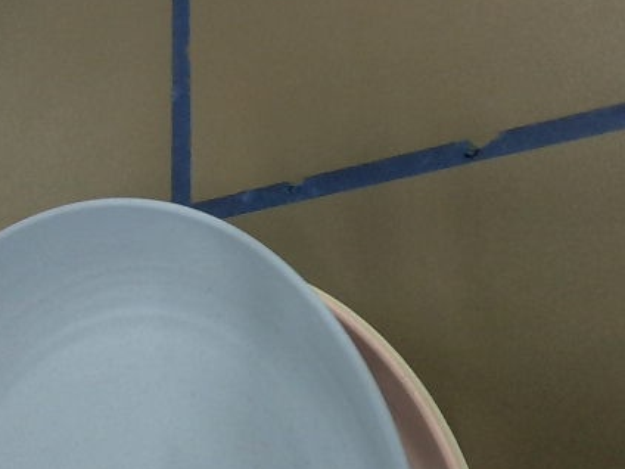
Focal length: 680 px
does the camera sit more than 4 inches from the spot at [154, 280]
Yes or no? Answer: Yes.
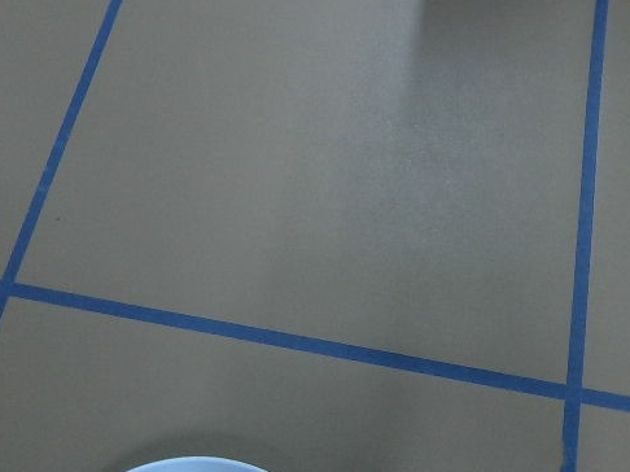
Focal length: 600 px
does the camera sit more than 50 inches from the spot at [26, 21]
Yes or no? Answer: No.
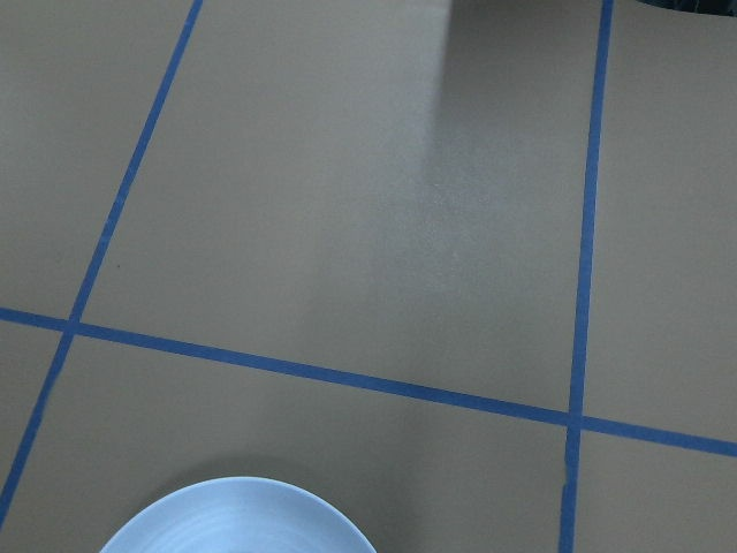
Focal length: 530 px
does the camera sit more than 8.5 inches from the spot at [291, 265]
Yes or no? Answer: Yes.
